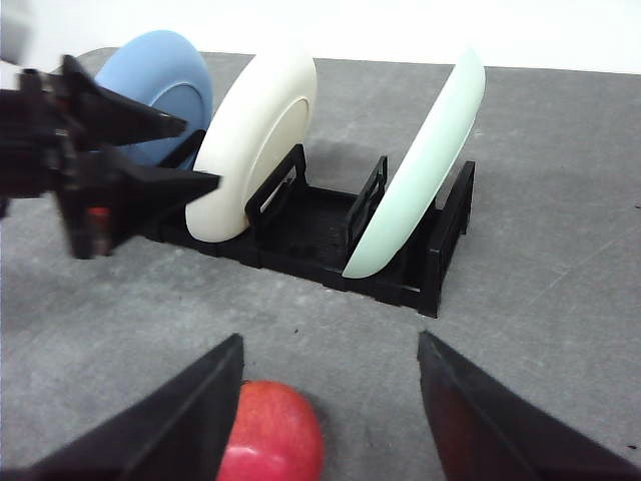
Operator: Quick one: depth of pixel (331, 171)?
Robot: 54.2 cm
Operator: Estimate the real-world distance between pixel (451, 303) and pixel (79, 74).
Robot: 32.6 cm
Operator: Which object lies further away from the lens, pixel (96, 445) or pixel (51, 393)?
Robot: pixel (51, 393)
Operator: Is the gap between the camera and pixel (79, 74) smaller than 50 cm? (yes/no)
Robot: yes
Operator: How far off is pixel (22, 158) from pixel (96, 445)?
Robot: 25.2 cm
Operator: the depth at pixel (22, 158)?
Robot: 26.6 cm
